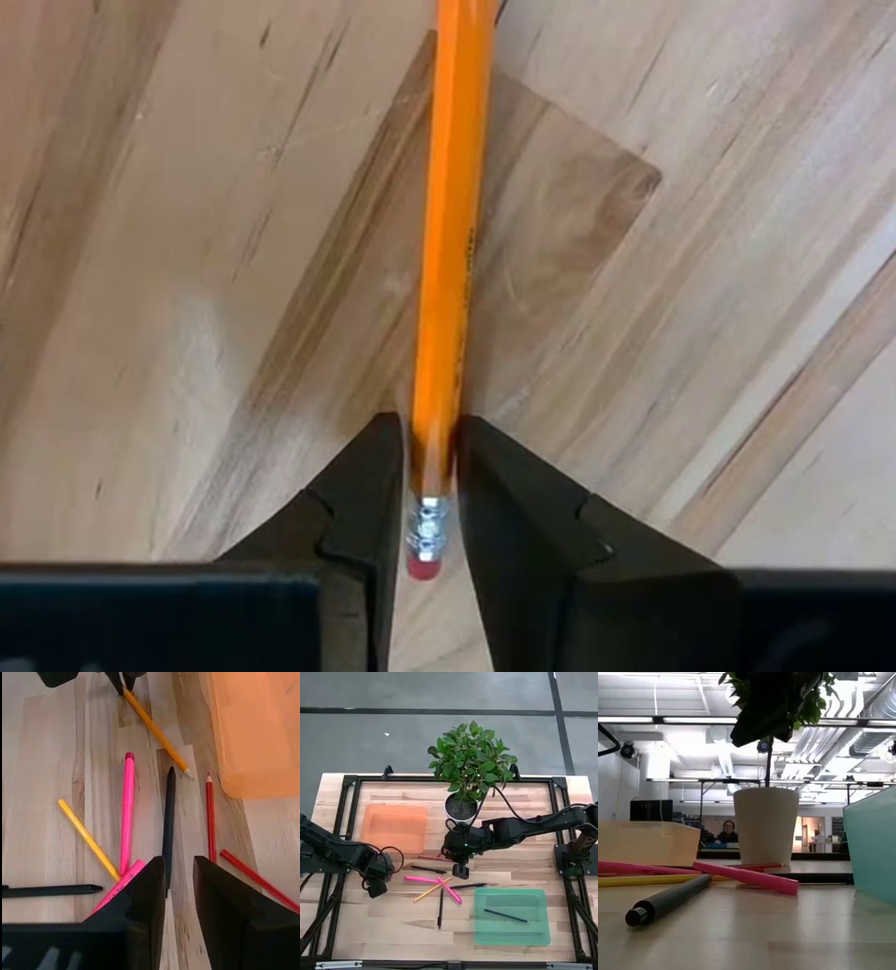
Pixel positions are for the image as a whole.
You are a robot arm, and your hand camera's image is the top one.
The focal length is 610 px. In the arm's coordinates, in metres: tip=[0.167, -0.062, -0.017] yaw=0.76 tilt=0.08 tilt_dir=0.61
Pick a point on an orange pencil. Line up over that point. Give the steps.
Orange pencil: at (448, 243)
Spot straight below the gripper: (436, 436)
Gap right in the picture ≈ 0.000 m
Gap up in the picture ≈ 0.037 m
Picture right, in the arm's axes = (cos(yaw), sin(yaw)) = (cos(0.76), sin(0.76)) = (0.725, 0.689)
Picture up, in the arm's axes = (-sin(yaw), cos(yaw)) = (-0.689, 0.725)
Move = gap right * picture right + gap up * picture up = 0.000 * (0.725, 0.689) + 0.037 * (-0.689, 0.725) = (-0.025, 0.027) m
Target = tip + move = (0.167, -0.062) + (-0.025, 0.027) = (0.142, -0.035) m
Distance to move = sqrt((-0.025)^2 + 0.027^2) = 0.037 m
Lined up before moving (within 0.02 m)? 0.037 >= 0.02, so no
